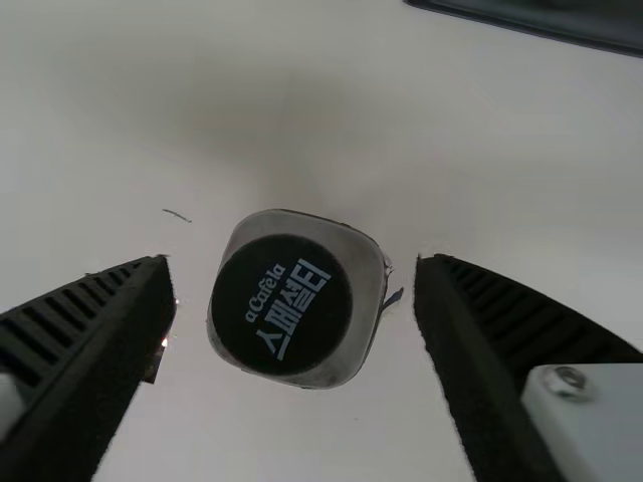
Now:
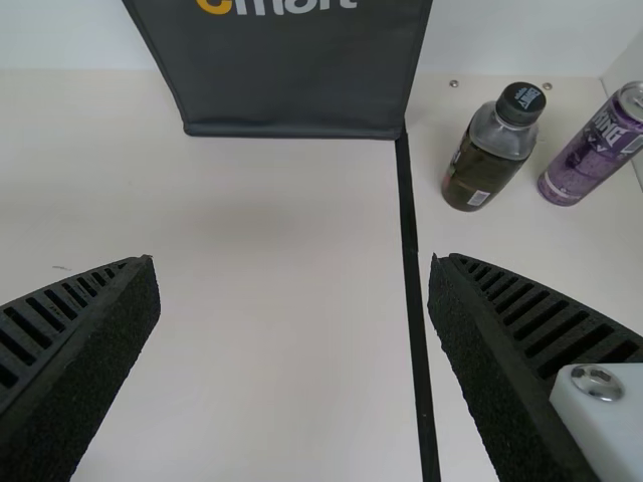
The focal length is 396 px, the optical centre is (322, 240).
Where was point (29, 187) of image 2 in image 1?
[127, 52]
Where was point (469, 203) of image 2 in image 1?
out of view
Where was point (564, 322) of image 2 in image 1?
on the gripper
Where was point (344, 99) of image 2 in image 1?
out of view
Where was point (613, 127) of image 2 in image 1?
out of view
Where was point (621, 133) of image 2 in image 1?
out of view
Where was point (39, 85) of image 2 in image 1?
out of view
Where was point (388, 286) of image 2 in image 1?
out of view
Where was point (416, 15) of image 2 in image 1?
out of view
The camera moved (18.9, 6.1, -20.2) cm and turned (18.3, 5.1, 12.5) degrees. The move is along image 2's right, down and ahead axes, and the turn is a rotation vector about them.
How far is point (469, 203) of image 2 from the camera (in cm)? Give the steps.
Same point in image 1: out of view, so can't triangulate
Depth by eye ~ 47.0 cm
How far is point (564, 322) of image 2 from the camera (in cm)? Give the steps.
Same point in image 1: it moves with the camera, so can't triangulate
Depth by eye ~ 7.9 cm
